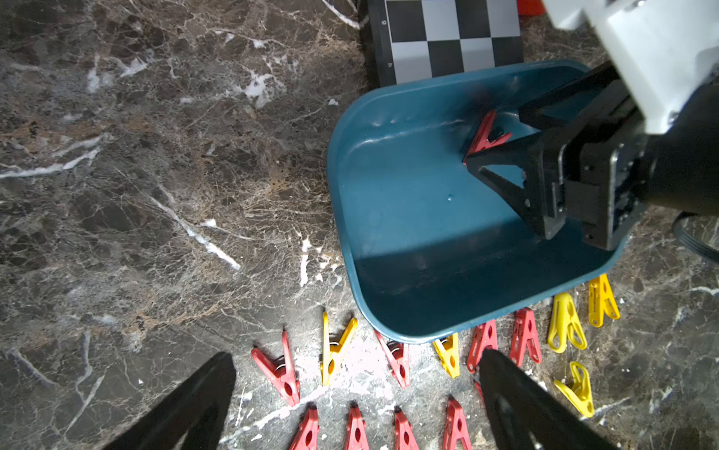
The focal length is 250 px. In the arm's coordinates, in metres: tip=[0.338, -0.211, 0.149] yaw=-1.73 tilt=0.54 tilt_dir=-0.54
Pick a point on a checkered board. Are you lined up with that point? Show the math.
Checkered board: at (433, 38)
Spot straight below the gripper: (320, 283)
Offset right in the picture ≈ 0.092 m
Offset up in the picture ≈ 0.196 m
Picture right, in the arm's axes = (cos(yaw), sin(yaw)) = (cos(-1.73), sin(-1.73)) = (-0.159, -0.987)
Picture up, in the arm's axes = (-sin(yaw), cos(yaw)) = (0.987, -0.159)
Move = offset right × picture right + offset up × picture up = 0.092 × (-0.159, -0.987) + 0.196 × (0.987, -0.159) = (0.179, -0.122) m
Target = tip + move = (0.338, -0.211) + (0.179, -0.122) = (0.517, -0.333) m
Distance to move = √(0.179² + (-0.122)²) = 0.217 m
Lined up (within 0.02 m)? 0.217 ≥ 0.02, so no
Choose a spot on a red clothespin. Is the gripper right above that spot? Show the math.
Red clothespin: at (281, 374)
Spot straight below the gripper: (320, 283)
Offset right in the picture ≈ -0.034 m
Offset up in the picture ≈ -0.067 m
Picture right, in the arm's axes = (cos(yaw), sin(yaw)) = (cos(-1.73), sin(-1.73)) = (-0.159, -0.987)
Picture up, in the arm's axes = (-sin(yaw), cos(yaw)) = (0.987, -0.159)
Move = offset right × picture right + offset up × picture up = -0.034 × (-0.159, -0.987) + (-0.067) × (0.987, -0.159) = (-0.061, 0.044) m
Target = tip + move = (0.338, -0.211) + (-0.061, 0.044) = (0.277, -0.167) m
Distance to move = √((-0.061)² + 0.044²) = 0.075 m
Lined up (within 0.02 m)? 0.075 ≥ 0.02, so no
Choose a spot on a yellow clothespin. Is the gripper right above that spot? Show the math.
Yellow clothespin: at (565, 325)
Spot straight below the gripper: (320, 283)
Offset right in the picture ≈ 0.253 m
Offset up in the picture ≈ -0.051 m
Picture right, in the arm's axes = (cos(yaw), sin(yaw)) = (cos(-1.73), sin(-1.73)) = (-0.159, -0.987)
Picture up, in the arm's axes = (-sin(yaw), cos(yaw)) = (0.987, -0.159)
Move = offset right × picture right + offset up × picture up = 0.253 × (-0.159, -0.987) + (-0.051) × (0.987, -0.159) = (-0.091, -0.242) m
Target = tip + move = (0.338, -0.211) + (-0.091, -0.242) = (0.247, -0.453) m
Distance to move = √((-0.091)² + (-0.242)²) = 0.259 m
Lined up (within 0.02 m)? 0.259 ≥ 0.02, so no
